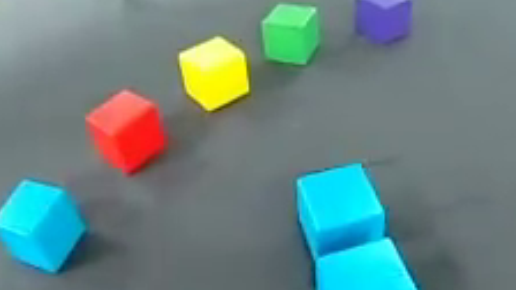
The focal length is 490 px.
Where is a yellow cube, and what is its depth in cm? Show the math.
Location: (217, 77)
Opposite edges: (184, 87), (245, 59)
Size in the image = √((245 - 184)² + (87 - 59)²) = 67 px
Actual size ≈ 4.2 cm
Distance = focal length × actual size / size in the image = 490 × 4.2 / 67 = 30.7 cm
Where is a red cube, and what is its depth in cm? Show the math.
Location: (125, 125)
Opposite edges: (108, 102), (150, 160)
Size in the image = √((150 - 108)² + (160 - 102)²) = 72 px
Actual size ≈ 4.0 cm
Distance = focal length × actual size / size in the image = 490 × 4.0 / 72 = 27.2 cm
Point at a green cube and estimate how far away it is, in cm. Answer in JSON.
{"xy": [289, 31], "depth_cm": 31.0}
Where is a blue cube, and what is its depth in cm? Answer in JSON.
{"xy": [365, 286], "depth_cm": 17.1}
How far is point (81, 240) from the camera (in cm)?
23.4
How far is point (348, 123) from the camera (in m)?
0.280
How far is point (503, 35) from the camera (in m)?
0.340
